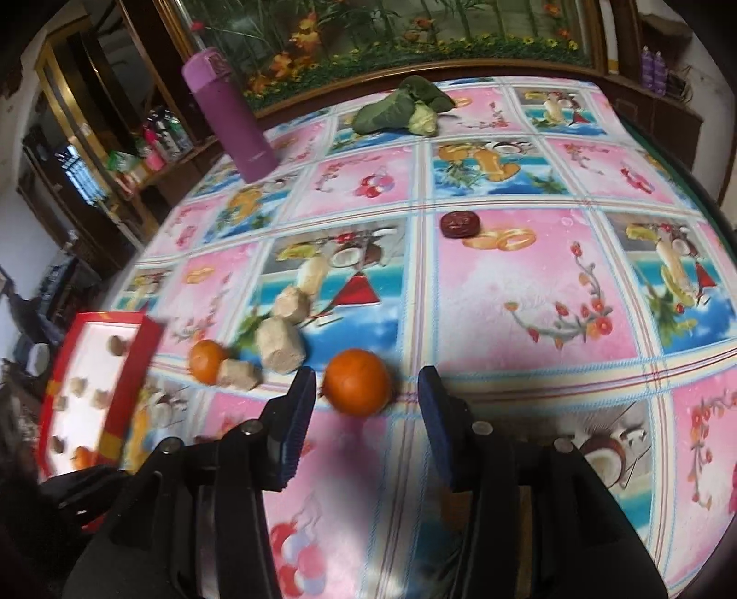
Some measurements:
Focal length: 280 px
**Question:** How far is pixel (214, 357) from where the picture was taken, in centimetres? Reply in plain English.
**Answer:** From where the picture was taken, pixel (214, 357) is about 16 cm away.

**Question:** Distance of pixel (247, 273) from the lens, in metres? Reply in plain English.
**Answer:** From the lens, pixel (247, 273) is about 0.24 m away.

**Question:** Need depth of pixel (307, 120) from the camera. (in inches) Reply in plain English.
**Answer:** From the lens, pixel (307, 120) is about 17 in away.

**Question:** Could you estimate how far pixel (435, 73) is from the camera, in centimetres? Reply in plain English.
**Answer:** Pixel (435, 73) sits 80 cm from the camera.

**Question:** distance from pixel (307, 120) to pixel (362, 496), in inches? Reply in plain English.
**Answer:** The 3D distance between pixel (307, 120) and pixel (362, 496) comes to 22 in.

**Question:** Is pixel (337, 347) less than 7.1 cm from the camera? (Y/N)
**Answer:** N

